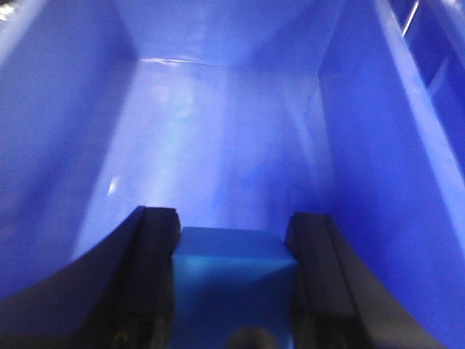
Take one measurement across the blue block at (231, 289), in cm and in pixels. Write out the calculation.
True size ~ 3.0 cm
Edge pixels: (174, 287), (291, 292)
Apparent size = sqrt((291 - 174)**2 + (292 - 287)**2) = 117 px
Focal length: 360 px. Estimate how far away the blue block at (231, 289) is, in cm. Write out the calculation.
Depth = focal length * true size / apparent size = 360 * 3.0 / 117 = 9.2 cm
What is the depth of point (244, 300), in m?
0.09
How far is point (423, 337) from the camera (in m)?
0.06
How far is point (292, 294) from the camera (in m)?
0.09
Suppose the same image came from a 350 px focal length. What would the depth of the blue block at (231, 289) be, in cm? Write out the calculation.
Depth = focal length * true size / apparent size = 350 * 3.0 / 117 = 9.0 cm
